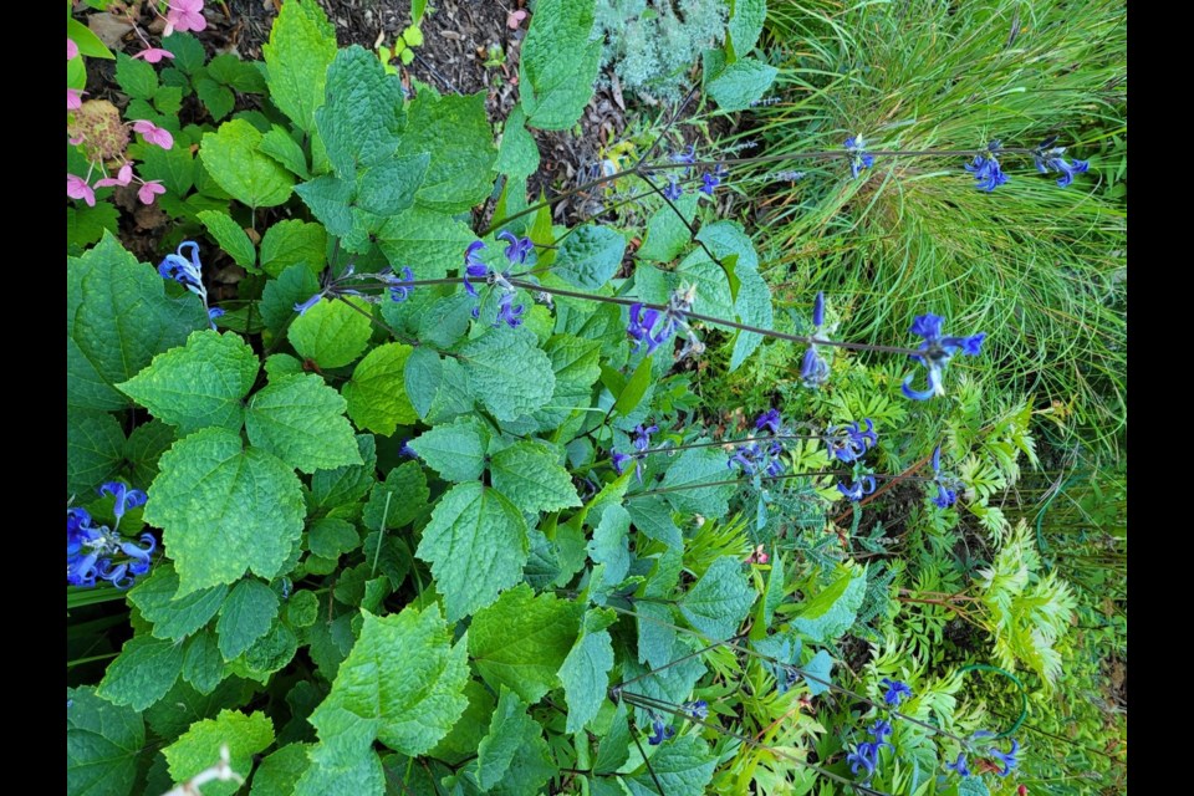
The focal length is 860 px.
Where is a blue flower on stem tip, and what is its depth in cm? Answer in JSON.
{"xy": [812, 356], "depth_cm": 46.6}
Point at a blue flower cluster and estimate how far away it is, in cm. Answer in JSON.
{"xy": [106, 544], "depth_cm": 44.2}
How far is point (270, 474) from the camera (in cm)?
48.0
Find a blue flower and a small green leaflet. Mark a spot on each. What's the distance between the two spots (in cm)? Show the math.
Blue flower: at (937, 353), depth ≈ 42.4 cm
Small green leaflet: at (224, 509), depth ≈ 46.6 cm
Difference in the image plane ≈ 38.0 cm
Depth difference = 46.6 - 42.4 = 4.2 cm
Distance = √(difference in the image plane² + depth difference²) = √(38.0² + 4.2²) = 38.2 cm
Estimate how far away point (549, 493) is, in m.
0.58
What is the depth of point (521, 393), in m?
0.54
